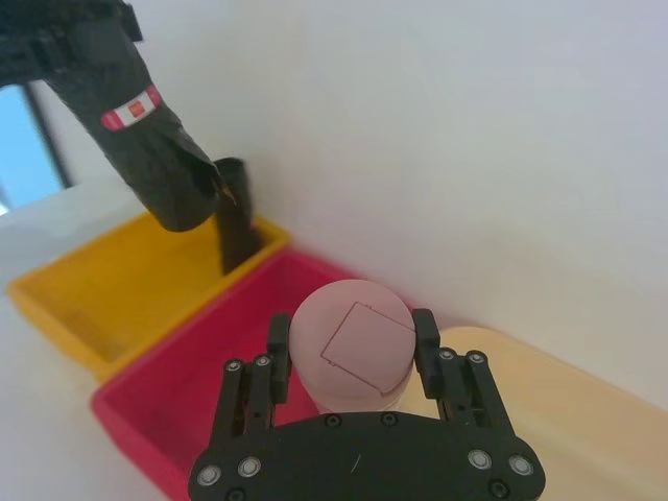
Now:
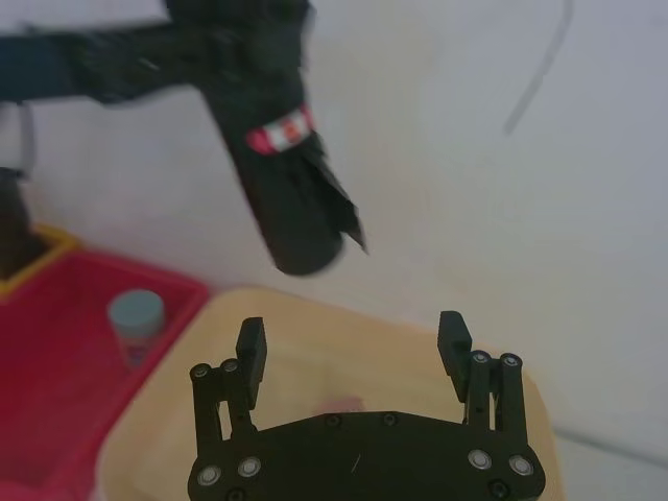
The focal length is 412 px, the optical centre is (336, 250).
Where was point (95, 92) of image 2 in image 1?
moved
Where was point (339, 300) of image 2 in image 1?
[598, 367]
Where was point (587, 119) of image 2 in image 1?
out of view
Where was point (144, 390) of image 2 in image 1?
hidden
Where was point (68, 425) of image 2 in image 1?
hidden
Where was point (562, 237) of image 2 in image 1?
out of view
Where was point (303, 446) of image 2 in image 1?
on the gripper
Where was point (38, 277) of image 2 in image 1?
[253, 274]
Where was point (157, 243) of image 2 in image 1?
[369, 254]
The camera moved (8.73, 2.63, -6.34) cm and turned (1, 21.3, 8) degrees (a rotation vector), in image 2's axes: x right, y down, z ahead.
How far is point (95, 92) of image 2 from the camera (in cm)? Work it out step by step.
In image 1: it moved, so can't triangulate
Depth by eye ≈ 15.2 cm
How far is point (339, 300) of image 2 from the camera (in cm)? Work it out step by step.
In image 1: (598, 367)
Lens distortion: small
Corrected for the turn = (598, 367) rotated by (-1, -21.3, -8) degrees = (430, 335)
Disparity in x = 430 - 339 = 91 px
Pixels from centre = 430 - 336 = 94 px
Depth = (focal length · move right - pixels from centre · move ahead) / disparity = (412 · 8.73 - 94 · (-6.34)) / 91 = (3596.76 - (-595.96)) / 91 = 4192.72 / 91 = 46.1 cm
